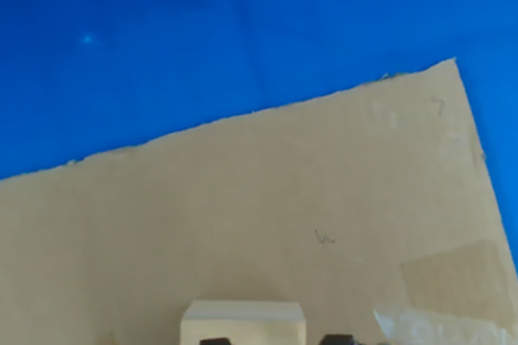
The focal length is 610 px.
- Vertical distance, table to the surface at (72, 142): 0.000 meters
